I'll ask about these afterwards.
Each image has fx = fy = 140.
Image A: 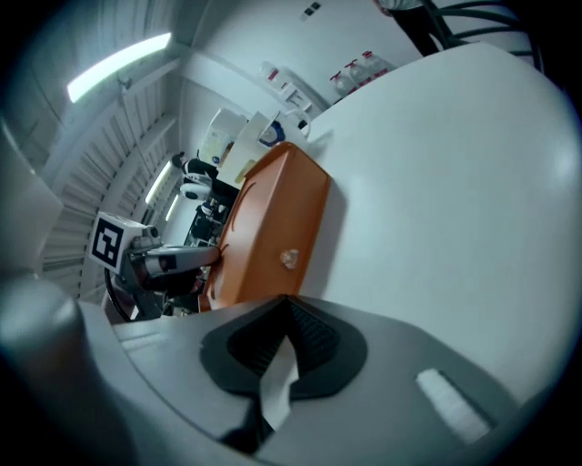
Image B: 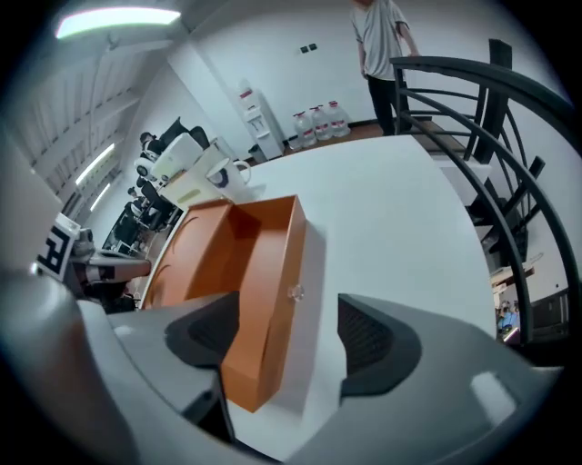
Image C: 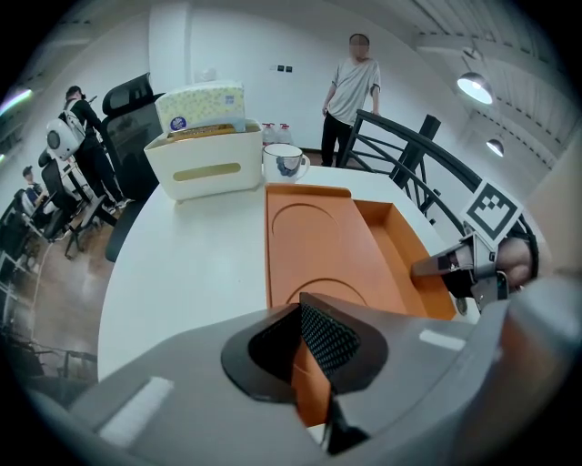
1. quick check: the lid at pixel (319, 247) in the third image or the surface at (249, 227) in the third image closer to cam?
the lid at pixel (319, 247) in the third image
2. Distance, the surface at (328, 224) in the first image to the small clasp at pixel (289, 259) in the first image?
2.5 inches
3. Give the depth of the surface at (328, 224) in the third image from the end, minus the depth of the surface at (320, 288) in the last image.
1.6 inches
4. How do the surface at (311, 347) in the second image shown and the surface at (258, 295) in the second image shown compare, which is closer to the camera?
the surface at (311, 347) in the second image shown
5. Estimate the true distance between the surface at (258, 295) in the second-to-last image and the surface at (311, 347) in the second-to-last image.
3.7 inches
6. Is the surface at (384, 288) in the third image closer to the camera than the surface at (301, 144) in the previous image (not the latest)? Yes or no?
yes
